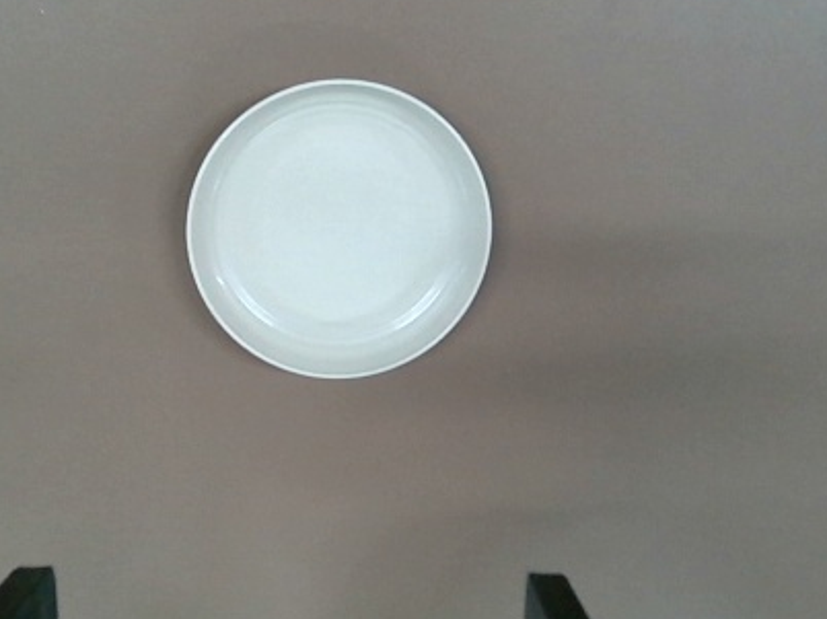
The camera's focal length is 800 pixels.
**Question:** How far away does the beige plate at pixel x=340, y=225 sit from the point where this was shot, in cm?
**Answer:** Around 53.7 centimetres.

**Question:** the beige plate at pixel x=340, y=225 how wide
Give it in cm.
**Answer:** 20.0 centimetres wide.

